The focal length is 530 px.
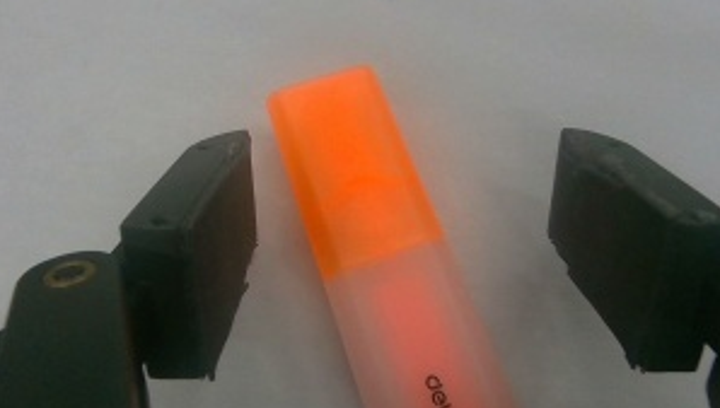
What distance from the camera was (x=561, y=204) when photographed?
0.09 metres

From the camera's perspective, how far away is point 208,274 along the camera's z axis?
0.244ft

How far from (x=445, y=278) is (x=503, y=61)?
0.206 ft

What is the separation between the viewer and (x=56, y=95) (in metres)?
0.12

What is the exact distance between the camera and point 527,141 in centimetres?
12.2

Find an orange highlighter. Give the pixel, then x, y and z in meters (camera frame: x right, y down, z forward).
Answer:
(356,172), at (-0.001, -0.006, 0.100)

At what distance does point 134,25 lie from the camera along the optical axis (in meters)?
0.13

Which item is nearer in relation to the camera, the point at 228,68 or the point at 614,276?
the point at 614,276

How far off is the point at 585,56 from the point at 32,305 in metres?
0.13

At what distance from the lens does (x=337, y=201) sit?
0.10 metres

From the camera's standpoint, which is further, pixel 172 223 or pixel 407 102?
pixel 407 102

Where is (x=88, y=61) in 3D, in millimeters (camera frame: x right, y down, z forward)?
(-66, -35, 126)

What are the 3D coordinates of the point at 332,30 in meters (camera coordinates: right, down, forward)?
(-0.007, -0.044, 0.130)

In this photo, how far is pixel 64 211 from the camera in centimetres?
11.3

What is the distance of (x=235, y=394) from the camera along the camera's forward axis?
102 mm

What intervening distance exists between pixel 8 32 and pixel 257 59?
0.205 feet

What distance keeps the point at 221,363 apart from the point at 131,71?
72 millimetres

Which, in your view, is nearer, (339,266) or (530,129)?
(339,266)
